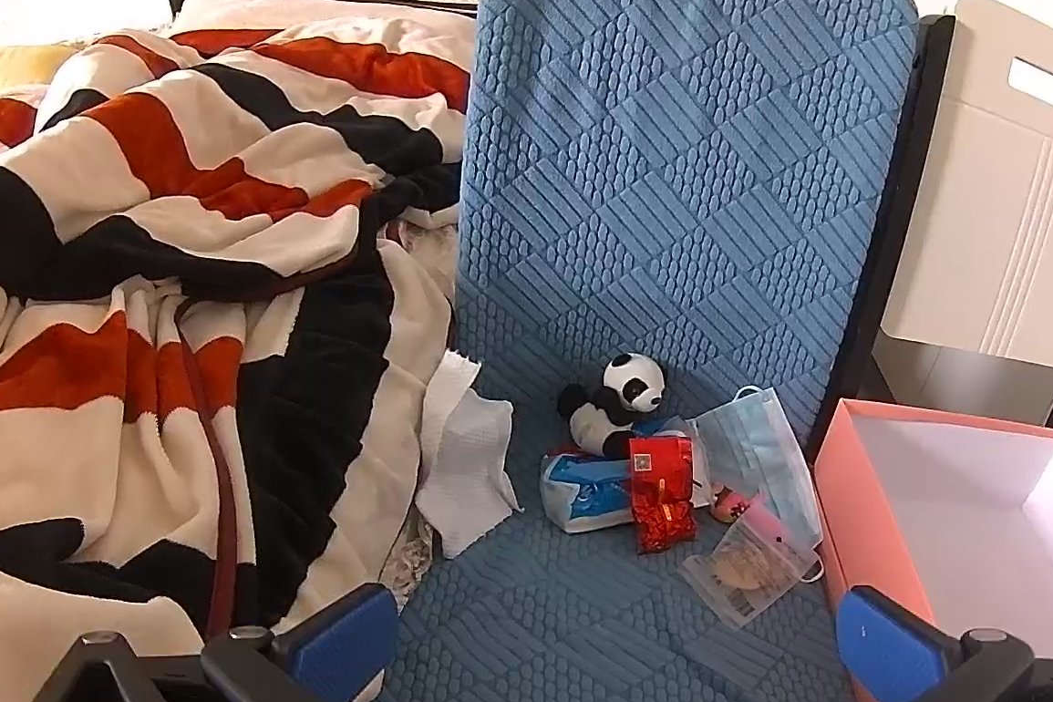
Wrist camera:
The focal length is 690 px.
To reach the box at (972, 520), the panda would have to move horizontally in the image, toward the right.
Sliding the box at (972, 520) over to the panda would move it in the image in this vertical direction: up.
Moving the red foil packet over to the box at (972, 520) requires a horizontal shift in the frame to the right.
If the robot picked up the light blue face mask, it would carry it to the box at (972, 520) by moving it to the right in the frame.
